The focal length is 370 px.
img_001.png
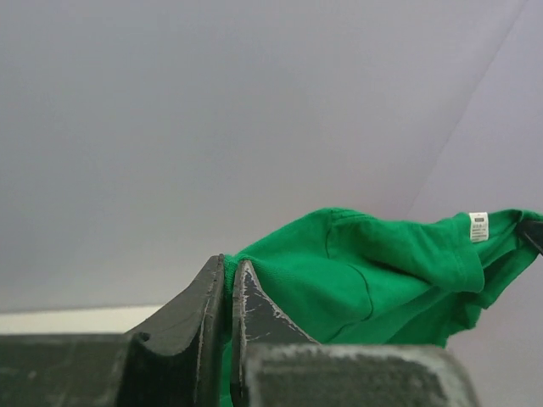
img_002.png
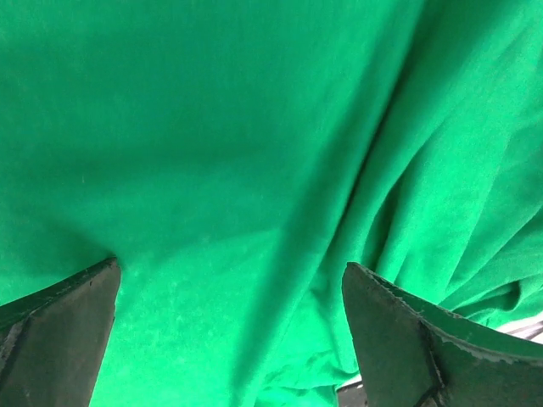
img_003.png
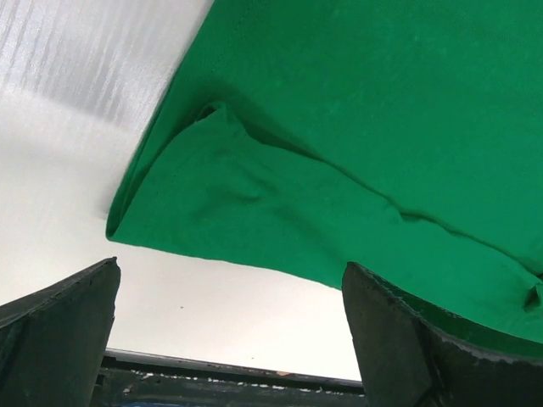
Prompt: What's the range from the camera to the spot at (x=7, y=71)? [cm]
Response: 14.9 cm from the camera.

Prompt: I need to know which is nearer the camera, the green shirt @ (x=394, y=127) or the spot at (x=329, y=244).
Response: The nearer one is the green shirt @ (x=394, y=127).

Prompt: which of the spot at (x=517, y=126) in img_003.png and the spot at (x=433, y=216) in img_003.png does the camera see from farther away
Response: The spot at (x=433, y=216) in img_003.png is the more distant one.

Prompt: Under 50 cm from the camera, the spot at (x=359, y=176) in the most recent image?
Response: yes

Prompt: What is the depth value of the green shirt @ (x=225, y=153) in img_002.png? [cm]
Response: 12.6 cm, roughly.

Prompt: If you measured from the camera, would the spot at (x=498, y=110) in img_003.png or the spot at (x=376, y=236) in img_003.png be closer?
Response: The spot at (x=498, y=110) in img_003.png is nearer.

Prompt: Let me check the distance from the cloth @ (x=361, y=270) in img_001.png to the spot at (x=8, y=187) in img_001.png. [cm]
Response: I'd say 58.9 cm.

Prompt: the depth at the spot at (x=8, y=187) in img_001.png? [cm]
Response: The camera is 56.8 cm from the spot at (x=8, y=187) in img_001.png.

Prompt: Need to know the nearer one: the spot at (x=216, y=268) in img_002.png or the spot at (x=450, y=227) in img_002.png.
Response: Pretty sure it's the spot at (x=216, y=268) in img_002.png.

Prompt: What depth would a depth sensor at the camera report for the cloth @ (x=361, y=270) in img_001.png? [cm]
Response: It's about 25.6 cm away.

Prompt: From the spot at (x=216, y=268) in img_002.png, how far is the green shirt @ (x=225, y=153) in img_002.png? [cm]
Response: About 6.7 cm, straight-line.

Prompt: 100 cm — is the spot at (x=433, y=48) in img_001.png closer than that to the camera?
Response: yes

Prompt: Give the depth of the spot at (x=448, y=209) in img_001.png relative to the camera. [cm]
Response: Depth: 94.4 cm.

